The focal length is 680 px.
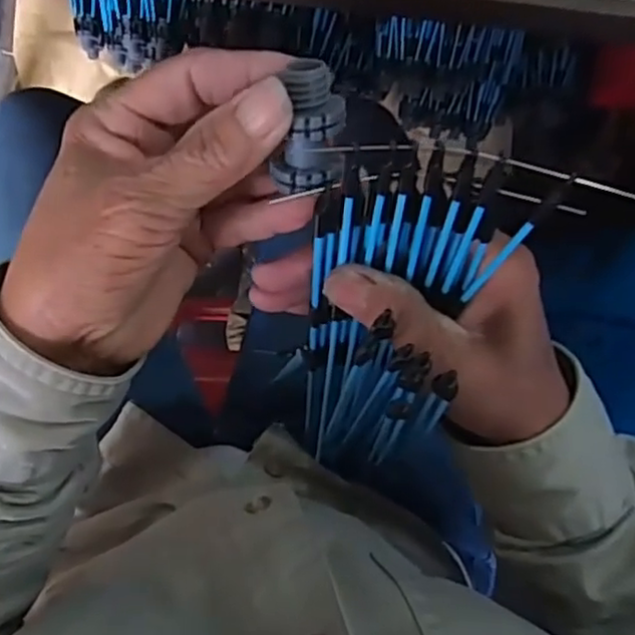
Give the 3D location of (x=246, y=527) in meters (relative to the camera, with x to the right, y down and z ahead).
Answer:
(-0.033, 0.092, 0.296)

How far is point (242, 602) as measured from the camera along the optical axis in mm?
265

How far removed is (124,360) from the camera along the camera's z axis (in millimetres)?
234

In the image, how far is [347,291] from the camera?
0.242 meters

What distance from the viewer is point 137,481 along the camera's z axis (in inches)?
15.69

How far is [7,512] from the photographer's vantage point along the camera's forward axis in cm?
22.9

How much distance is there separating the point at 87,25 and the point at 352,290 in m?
0.631

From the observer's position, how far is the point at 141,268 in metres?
0.209

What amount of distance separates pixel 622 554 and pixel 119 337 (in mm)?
221

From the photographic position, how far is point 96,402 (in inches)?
8.90

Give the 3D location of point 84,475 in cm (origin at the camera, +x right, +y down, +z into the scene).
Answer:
(-9.7, 6.5, 27.0)

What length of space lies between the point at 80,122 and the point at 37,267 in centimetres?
5.0

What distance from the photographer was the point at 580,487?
28.1 cm

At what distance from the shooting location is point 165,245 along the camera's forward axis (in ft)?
0.687

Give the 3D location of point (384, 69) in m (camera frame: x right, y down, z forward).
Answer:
(0.064, -0.257, 0.714)

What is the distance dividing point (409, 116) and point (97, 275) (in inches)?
26.68

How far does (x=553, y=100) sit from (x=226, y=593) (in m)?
0.689

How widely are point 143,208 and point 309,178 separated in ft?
0.171
